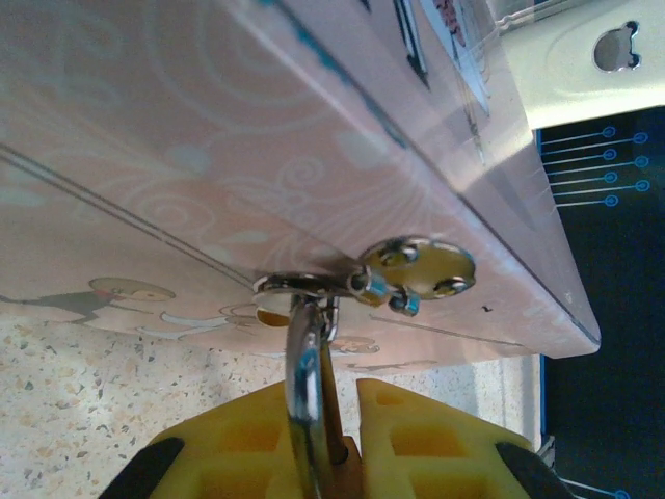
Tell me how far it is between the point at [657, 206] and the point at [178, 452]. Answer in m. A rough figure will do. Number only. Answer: 0.72
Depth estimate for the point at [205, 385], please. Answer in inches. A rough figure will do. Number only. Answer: 6
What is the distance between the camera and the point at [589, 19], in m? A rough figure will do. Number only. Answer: 0.43
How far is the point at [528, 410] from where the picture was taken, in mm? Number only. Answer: 527
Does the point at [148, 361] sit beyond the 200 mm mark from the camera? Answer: No.
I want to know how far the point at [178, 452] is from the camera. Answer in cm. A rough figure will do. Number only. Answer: 6
